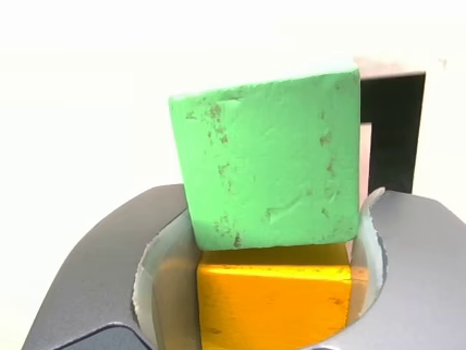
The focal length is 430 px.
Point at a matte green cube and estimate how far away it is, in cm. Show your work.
Position in the image: (267, 151)
Edge pixels: (184, 182), (358, 150)
Size in pixels = √((358 - 184)² + (182 - 150)²) = 177 px
Real size ≈ 3.7 cm
Distance from the camera = focal length · real size / size in pixels = 430 · 3.7 / 177 = 9.0 cm
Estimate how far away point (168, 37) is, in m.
0.167
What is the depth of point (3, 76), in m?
0.187
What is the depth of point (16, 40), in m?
0.178
